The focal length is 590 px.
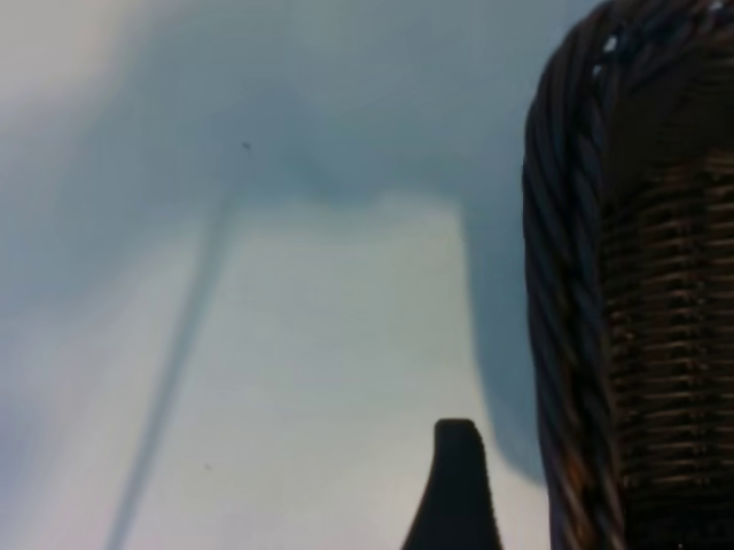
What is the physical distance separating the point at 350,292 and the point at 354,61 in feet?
0.282

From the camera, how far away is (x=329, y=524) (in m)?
0.233

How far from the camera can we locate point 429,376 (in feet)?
0.740

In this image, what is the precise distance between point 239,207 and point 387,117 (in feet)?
0.214

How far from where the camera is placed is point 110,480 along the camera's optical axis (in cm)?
23.8

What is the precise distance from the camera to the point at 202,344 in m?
0.231

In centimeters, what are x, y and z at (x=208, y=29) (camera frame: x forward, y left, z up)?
(22.1, 6.2, 8.6)

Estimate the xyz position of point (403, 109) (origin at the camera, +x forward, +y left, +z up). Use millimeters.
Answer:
(219, -11, 56)

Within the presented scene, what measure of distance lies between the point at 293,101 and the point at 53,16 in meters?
0.095

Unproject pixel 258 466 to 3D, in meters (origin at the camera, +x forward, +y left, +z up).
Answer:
(0.234, 0.045, -0.081)

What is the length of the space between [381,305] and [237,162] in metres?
0.076

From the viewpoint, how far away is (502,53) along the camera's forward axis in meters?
0.216

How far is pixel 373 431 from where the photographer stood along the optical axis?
0.229 m

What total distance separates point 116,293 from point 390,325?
107 mm

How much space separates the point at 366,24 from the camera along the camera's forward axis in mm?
218

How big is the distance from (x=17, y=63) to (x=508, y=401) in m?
0.224

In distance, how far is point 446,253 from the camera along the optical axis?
222 mm

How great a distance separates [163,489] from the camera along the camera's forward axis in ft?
0.777
